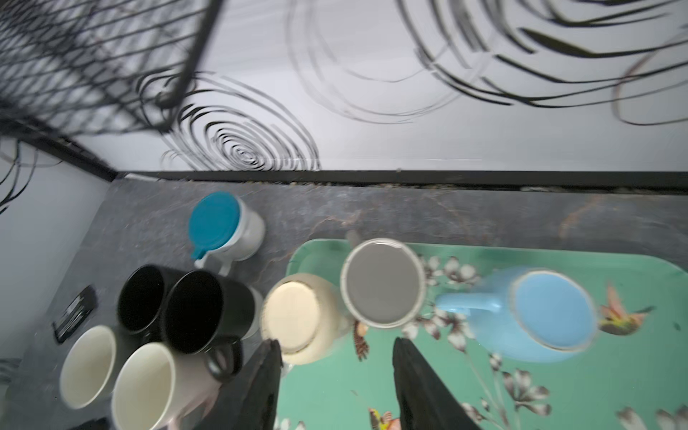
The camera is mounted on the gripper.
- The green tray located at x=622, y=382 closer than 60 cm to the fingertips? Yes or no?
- yes
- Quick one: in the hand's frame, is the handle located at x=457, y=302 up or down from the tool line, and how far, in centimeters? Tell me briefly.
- Move the gripper 8.8 cm down.
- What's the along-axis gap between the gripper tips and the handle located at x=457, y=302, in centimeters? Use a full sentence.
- Moving straight along its axis, the tool tip reaches the level of the handle located at x=457, y=302 after 10.8 cm.
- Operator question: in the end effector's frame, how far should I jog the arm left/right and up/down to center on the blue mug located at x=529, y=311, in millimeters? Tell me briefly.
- Go 152 mm right and 60 mm down.
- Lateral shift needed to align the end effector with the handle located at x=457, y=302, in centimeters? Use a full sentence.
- The sideways correction needed to align the end effector with the handle located at x=457, y=302 is 11.9 cm right.
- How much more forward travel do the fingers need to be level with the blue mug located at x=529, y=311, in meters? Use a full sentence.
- Along the gripper's pointing direction, the blue mug located at x=529, y=311 lies ahead of the fingertips by 0.072 m.
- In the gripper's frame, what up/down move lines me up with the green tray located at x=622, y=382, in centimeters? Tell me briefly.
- Move 15.3 cm down.
